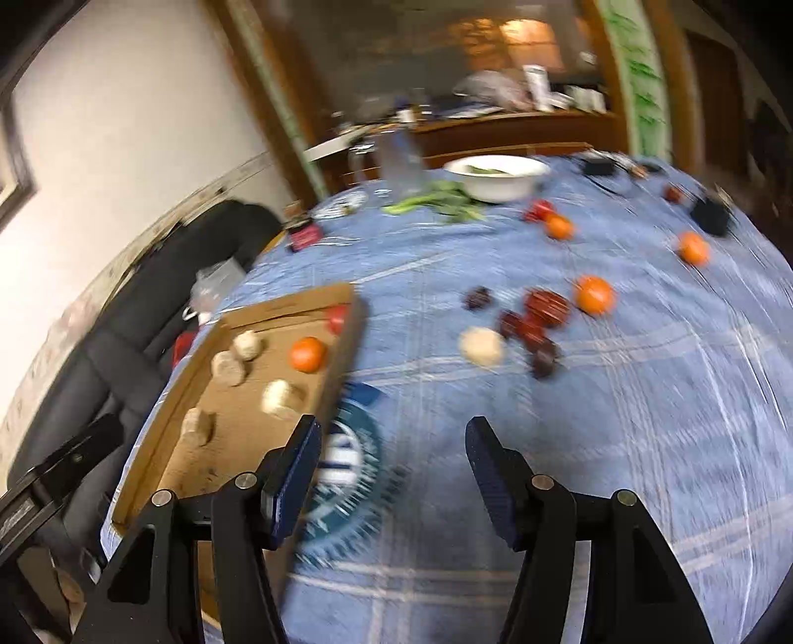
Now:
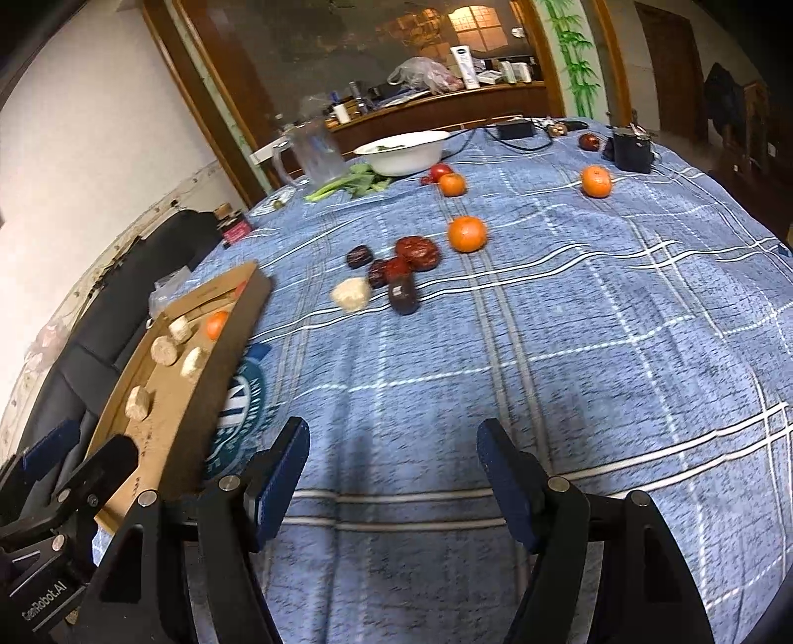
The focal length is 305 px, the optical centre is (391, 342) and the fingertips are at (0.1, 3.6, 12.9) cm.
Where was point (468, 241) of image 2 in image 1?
[598, 306]
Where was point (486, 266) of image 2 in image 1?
[612, 334]
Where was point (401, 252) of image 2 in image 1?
[535, 308]
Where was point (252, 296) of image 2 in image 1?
[350, 326]
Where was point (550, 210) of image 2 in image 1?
[659, 278]
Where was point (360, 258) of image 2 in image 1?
[483, 303]
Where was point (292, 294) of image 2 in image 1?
[397, 328]
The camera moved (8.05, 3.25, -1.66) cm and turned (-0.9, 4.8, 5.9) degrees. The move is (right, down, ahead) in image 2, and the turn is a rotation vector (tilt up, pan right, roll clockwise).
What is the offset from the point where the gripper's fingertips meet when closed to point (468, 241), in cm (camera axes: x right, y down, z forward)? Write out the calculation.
In image 1: (598, 306)
Lens distortion: too large to triangulate
Depth ≈ 23.1 cm
Right of the camera ≈ 6.2 cm
Down from the camera ≈ -8.1 cm
From the fingertips = (right, down, depth) - fingertips = (6.2, -8.1, 23.1) - (0.1, 3.6, 12.9) = (6.1, -11.7, 10.2) cm
Would closing now pinch that exact spot? no
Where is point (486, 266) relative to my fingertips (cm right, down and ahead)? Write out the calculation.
In image 1: (612, 334)
Lens distortion: too large to triangulate
Depth ≈ 22.2 cm
Right of the camera ≈ 7.3 cm
Down from the camera ≈ -5.8 cm
From the fingertips = (right, down, depth) - fingertips = (7.3, -5.8, 22.2) - (0.1, 3.6, 12.9) = (7.2, -9.4, 9.3) cm
Would closing now pinch that exact spot? no
